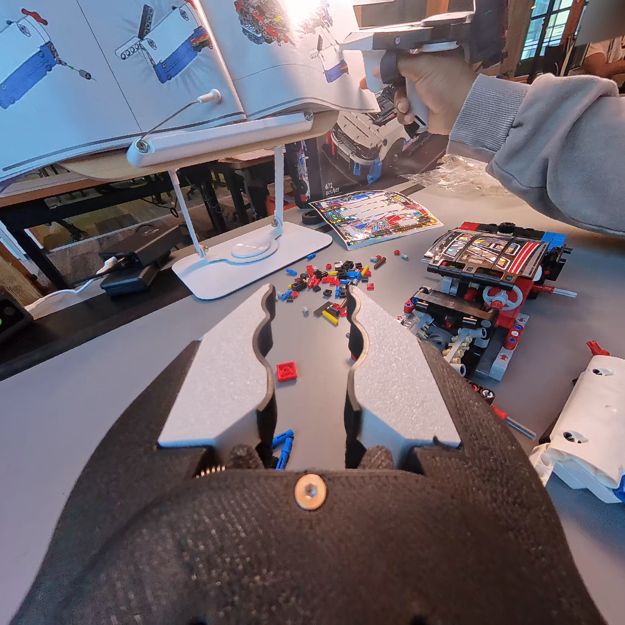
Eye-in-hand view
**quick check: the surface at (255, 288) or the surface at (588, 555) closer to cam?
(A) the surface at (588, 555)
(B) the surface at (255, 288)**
(A)

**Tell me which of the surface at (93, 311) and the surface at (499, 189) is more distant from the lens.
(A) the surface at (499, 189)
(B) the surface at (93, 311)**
(A)

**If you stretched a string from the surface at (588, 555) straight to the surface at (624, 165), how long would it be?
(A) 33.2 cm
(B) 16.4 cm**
(A)

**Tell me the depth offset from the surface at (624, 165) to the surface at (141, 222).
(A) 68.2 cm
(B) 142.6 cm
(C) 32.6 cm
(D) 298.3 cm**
(D)

